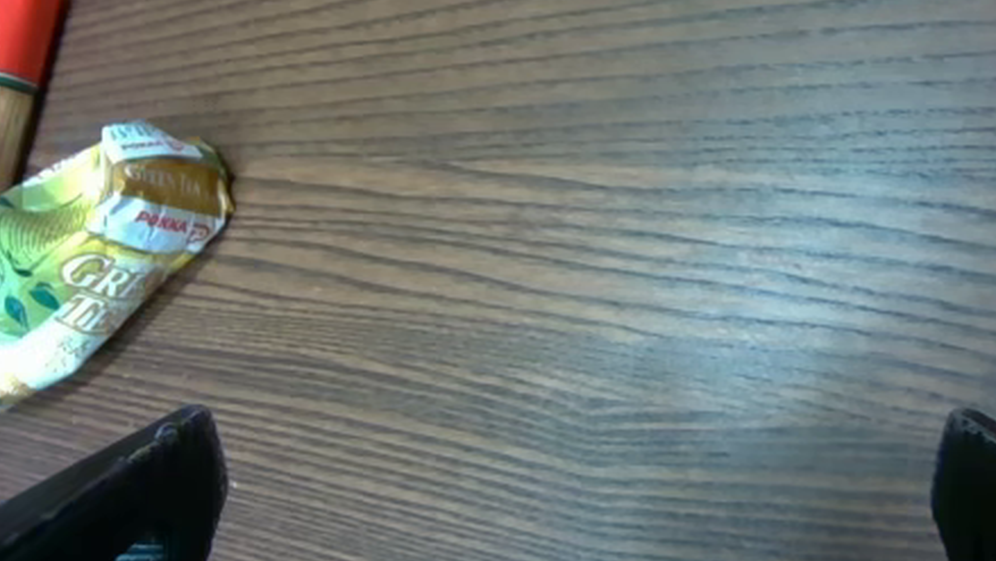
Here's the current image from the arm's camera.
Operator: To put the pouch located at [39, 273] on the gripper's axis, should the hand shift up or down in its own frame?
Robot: Go down.
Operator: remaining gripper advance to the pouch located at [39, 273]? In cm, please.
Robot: Roughly 14.3 cm.
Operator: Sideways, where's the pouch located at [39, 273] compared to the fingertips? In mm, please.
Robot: About 186 mm to the left.
